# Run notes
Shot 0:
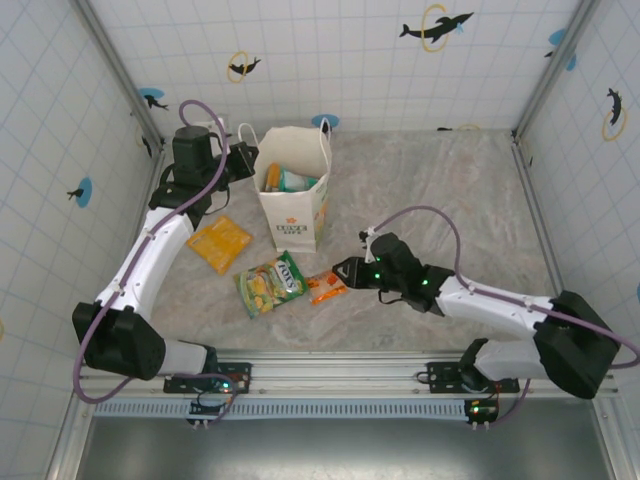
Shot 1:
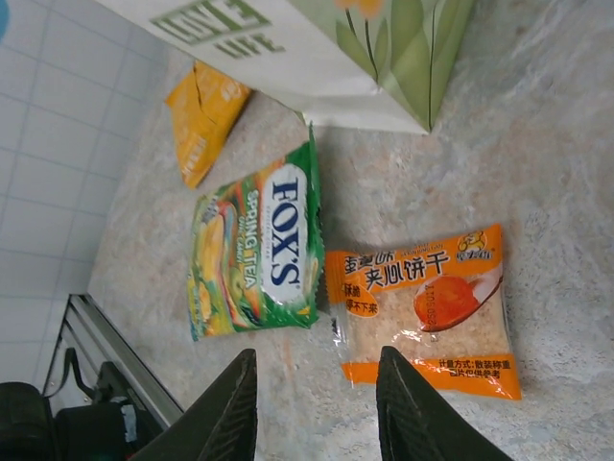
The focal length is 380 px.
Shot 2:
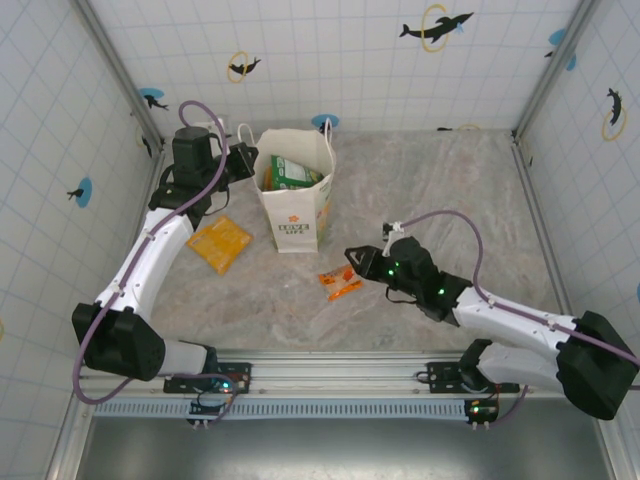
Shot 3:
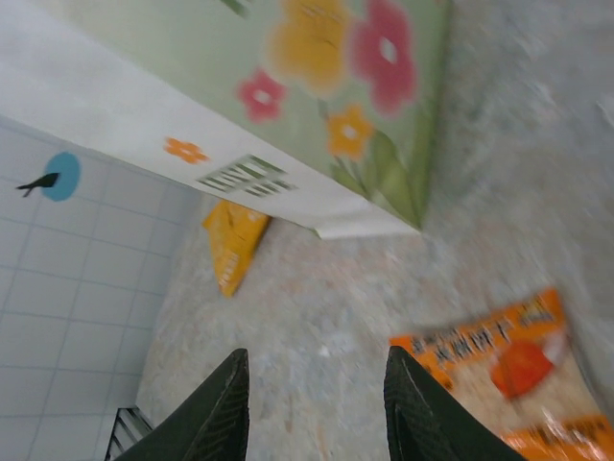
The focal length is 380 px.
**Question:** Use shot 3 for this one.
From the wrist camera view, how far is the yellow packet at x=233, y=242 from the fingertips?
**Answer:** 349 millimetres

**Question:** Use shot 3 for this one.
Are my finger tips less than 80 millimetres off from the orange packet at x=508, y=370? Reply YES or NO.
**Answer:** NO

